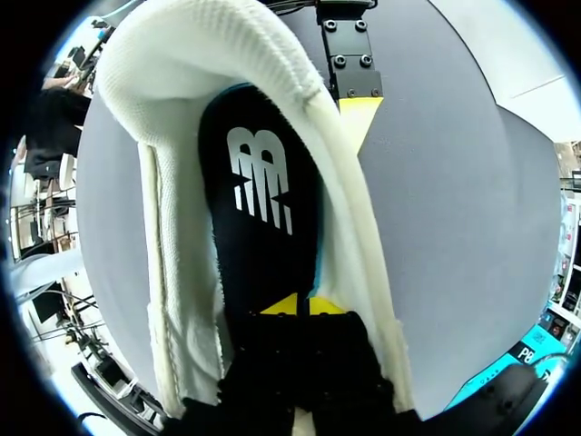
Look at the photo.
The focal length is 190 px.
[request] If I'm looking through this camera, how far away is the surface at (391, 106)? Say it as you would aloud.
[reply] Eleven centimetres.
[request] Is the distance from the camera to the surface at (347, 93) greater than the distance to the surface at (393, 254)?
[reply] No.
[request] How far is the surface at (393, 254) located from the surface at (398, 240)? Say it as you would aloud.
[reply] One centimetre.
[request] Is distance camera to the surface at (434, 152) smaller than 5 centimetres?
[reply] No.
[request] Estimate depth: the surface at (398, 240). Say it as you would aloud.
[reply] Twelve centimetres.
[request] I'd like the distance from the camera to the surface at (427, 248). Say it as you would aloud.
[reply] Twelve centimetres.
